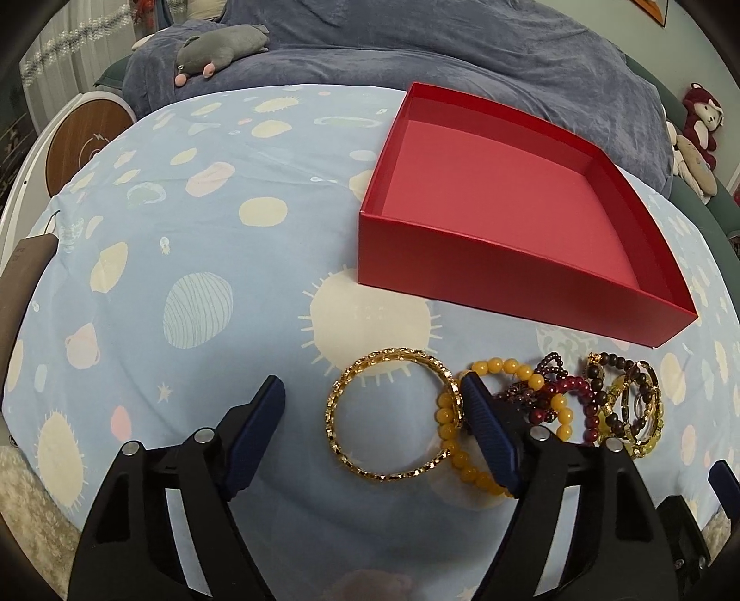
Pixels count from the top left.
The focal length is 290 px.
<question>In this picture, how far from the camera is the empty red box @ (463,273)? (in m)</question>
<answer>0.124 m.</answer>
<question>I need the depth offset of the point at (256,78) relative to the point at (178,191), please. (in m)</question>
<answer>0.446 m.</answer>
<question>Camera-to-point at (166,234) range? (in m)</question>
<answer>0.163 m.</answer>
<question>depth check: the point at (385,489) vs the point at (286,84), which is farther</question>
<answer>The point at (286,84).</answer>
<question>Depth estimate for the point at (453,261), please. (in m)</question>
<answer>0.120 m.</answer>
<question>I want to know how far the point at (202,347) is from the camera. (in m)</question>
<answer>0.123 m.</answer>
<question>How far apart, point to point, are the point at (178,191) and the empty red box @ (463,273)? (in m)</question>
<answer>0.232 m.</answer>
